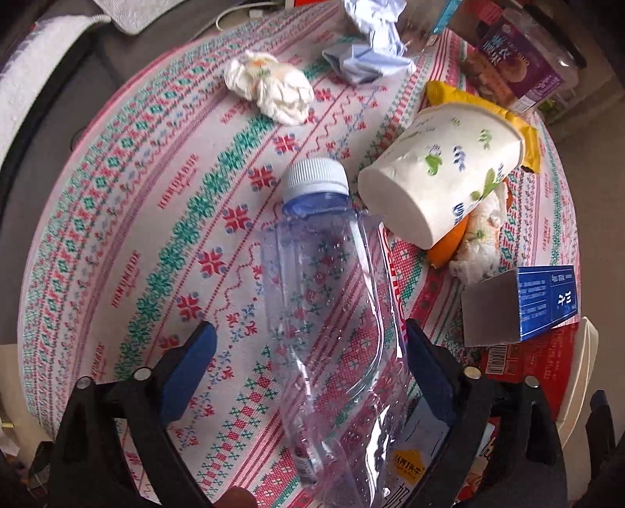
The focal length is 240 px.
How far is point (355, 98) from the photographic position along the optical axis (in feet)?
0.526

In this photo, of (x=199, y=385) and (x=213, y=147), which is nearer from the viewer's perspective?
(x=199, y=385)

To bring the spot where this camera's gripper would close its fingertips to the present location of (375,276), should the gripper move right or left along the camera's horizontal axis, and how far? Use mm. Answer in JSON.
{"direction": "right", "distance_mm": 28}

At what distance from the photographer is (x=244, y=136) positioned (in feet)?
0.473

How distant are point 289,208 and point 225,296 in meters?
0.064

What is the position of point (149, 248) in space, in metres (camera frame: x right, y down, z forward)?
(-0.100, -0.006, 0.128)

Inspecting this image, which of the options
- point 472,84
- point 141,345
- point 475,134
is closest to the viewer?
point 475,134

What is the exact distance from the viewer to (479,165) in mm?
91

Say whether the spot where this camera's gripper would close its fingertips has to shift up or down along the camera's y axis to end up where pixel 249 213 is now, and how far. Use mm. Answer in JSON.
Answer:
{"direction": "up", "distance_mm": 62}

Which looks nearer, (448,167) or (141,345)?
(448,167)

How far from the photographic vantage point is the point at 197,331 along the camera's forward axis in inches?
3.84

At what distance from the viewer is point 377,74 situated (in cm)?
13.5

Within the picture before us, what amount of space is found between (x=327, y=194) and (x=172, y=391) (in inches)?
3.87

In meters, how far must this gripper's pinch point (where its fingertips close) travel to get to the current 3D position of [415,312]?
0.071

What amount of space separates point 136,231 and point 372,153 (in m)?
0.169

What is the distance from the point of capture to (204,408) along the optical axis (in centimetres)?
11.9

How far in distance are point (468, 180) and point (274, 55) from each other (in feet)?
0.665

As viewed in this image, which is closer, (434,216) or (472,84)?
(434,216)

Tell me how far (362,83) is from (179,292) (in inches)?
7.88

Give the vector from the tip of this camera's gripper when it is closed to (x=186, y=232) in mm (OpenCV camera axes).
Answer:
(-74, -50, 2)

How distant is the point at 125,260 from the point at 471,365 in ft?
0.856

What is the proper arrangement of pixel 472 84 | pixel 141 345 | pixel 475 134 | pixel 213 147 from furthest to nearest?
pixel 472 84
pixel 213 147
pixel 141 345
pixel 475 134

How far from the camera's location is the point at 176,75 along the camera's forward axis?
0.487 ft

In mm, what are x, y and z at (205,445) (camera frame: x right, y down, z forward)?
(-68, 125, 114)

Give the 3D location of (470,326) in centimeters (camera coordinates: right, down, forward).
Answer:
(11.1, 4.6, 13.2)

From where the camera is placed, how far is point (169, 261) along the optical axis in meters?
0.129

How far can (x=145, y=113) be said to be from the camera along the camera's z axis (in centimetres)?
13.9
